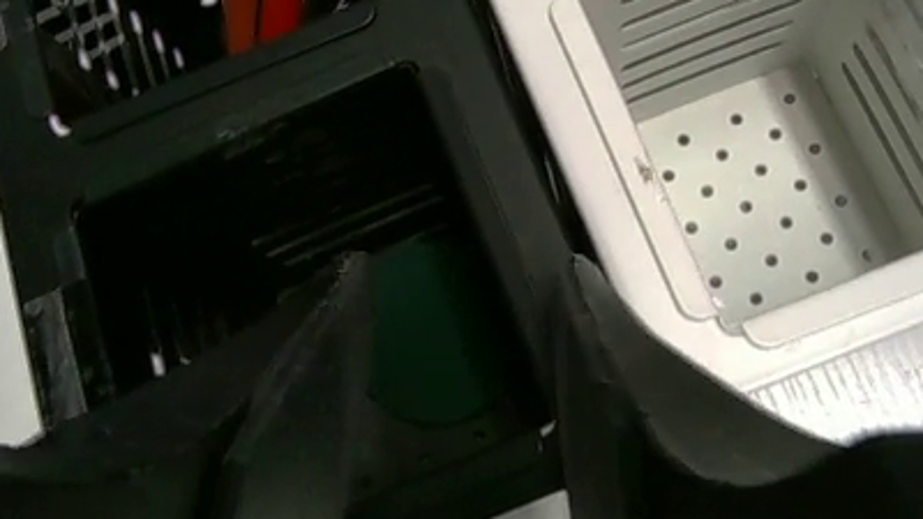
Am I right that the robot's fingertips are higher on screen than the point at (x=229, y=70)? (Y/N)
N.

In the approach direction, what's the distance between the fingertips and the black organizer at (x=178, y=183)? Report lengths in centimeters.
That'd be 3.5 cm.

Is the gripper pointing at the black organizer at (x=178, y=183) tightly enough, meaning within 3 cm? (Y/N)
N

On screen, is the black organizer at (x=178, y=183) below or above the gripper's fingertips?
In the 2D image, the black organizer at (x=178, y=183) is above the gripper's fingertips.

